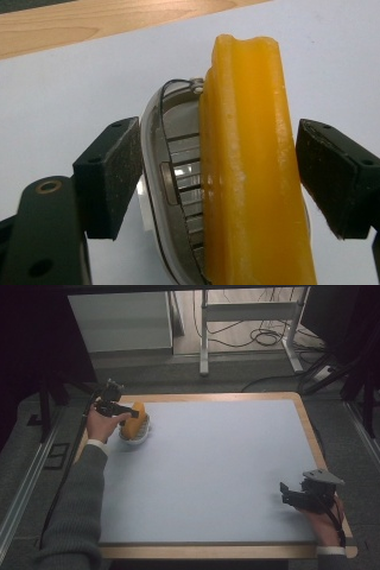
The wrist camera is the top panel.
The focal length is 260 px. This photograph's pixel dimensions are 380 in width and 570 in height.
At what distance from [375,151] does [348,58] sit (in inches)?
3.47

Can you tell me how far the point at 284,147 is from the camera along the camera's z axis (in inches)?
3.66

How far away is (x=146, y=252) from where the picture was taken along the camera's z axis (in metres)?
0.174

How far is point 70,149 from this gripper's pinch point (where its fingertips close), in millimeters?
127

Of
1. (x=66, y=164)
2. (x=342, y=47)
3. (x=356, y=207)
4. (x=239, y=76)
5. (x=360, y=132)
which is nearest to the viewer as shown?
(x=356, y=207)

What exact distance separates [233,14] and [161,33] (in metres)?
0.070

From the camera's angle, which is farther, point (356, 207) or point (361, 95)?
point (361, 95)

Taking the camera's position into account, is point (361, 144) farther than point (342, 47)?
No

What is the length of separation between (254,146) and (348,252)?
15.0cm

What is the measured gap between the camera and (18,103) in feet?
0.645

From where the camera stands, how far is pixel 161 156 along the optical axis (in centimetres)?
14.3

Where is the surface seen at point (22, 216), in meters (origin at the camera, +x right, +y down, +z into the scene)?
(-0.040, 0.018, 0.063)

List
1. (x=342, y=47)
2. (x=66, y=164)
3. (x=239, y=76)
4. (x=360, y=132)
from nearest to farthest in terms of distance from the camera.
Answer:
1. (x=239, y=76)
2. (x=66, y=164)
3. (x=360, y=132)
4. (x=342, y=47)

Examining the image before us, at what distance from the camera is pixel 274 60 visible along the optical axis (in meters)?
0.115

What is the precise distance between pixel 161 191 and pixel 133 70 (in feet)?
0.381

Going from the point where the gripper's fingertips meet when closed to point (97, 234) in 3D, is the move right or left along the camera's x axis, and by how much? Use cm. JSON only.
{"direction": "left", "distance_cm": 3.8}

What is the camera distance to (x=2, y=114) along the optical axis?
0.193 m

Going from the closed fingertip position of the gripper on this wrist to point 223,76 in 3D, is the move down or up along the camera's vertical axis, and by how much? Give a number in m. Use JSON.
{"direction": "up", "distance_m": 0.022}

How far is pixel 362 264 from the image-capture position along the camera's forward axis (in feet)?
0.589

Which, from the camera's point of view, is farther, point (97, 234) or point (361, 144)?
point (361, 144)

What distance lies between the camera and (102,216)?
78 millimetres

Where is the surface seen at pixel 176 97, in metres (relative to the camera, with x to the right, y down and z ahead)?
(-0.008, -0.027, 0.157)

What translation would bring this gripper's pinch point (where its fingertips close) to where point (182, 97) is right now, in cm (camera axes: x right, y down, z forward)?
(-1.4, -2.3, 5.1)

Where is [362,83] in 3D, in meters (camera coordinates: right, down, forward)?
(0.154, -0.053, 0.222)

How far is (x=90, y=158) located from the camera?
0.252 feet

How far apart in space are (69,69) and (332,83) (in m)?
0.221

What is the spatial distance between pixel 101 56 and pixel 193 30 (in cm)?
8.2
